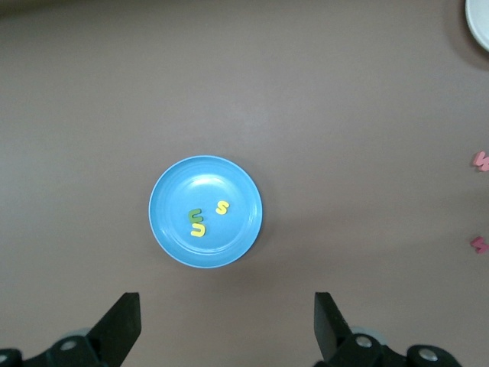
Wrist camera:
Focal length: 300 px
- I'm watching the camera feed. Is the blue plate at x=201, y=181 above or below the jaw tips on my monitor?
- Above.
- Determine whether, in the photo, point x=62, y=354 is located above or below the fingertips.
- Below.
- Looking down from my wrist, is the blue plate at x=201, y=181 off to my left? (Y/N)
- Y.
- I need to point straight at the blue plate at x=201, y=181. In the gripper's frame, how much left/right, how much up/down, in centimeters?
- Left by 7.2 cm / up by 3.9 cm.
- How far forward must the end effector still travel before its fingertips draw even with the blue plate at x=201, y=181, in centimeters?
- 37.1 cm.
